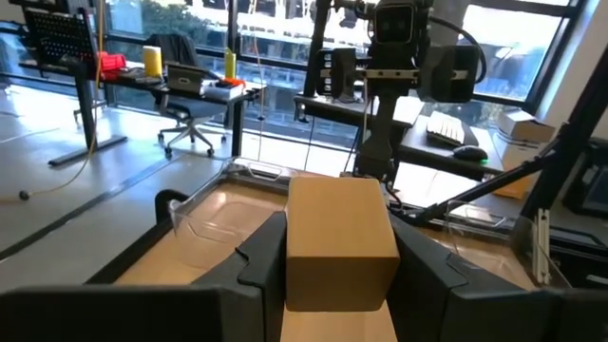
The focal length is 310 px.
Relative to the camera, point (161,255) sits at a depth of 53.8 cm.
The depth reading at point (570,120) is 59.5 cm.
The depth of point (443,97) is 36.0 cm.
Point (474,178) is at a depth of 104.1 cm.
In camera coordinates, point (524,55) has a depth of 315.5 cm.
